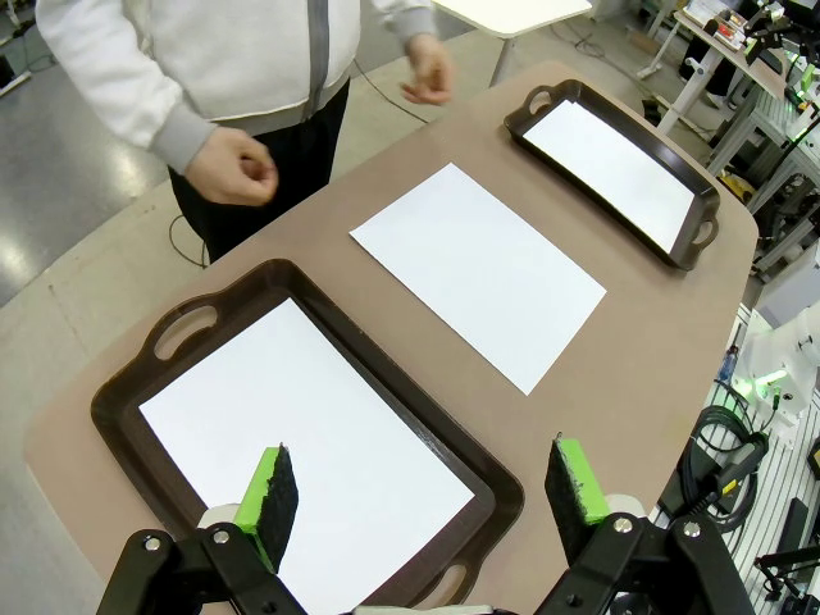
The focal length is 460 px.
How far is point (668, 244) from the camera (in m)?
0.676
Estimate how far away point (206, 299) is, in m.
0.476
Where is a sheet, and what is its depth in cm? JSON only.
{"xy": [510, 294], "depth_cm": 58.0}
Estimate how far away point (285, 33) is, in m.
0.495
